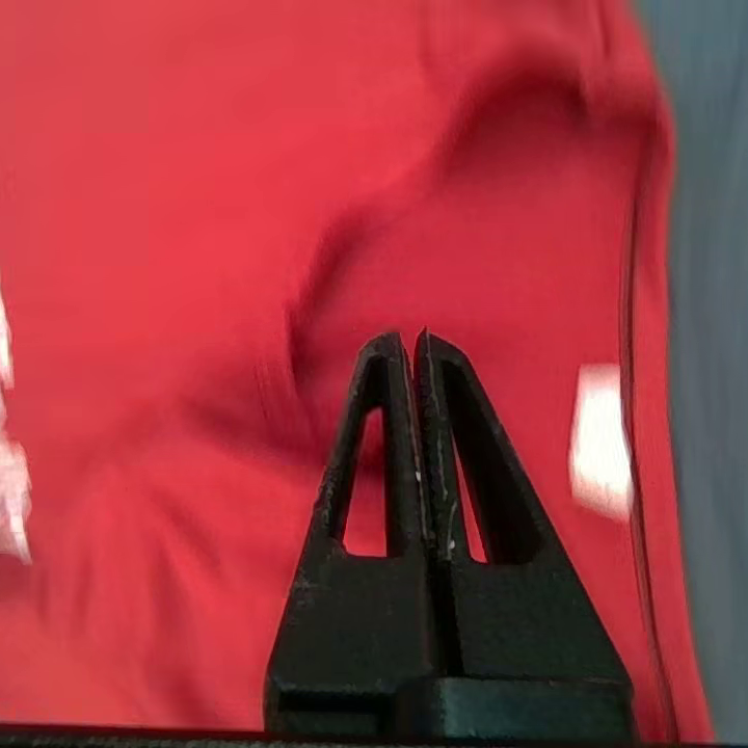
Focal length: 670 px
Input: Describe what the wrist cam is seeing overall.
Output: A black two-finger gripper points into the view over a large piece of red fabric with soft folds. There are white patches at the left edge and on the right side, and a seam-like line runs down near the fabric's right edge. A blue-grey surface shows along the right, and the image is a bit blurry.
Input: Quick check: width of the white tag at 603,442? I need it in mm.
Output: Probably around 15 millimetres.
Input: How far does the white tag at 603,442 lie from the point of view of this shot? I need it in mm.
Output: About 183 millimetres from the camera.
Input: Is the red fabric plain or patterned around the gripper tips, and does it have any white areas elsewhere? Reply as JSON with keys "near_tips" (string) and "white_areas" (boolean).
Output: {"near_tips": "plain", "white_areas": true}
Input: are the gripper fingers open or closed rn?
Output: closed, or very nearly
